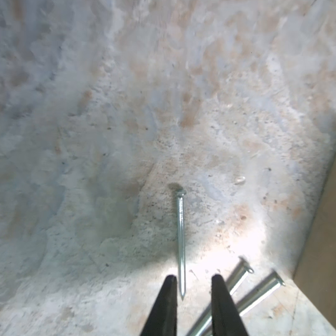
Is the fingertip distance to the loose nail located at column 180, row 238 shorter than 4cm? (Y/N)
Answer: Y
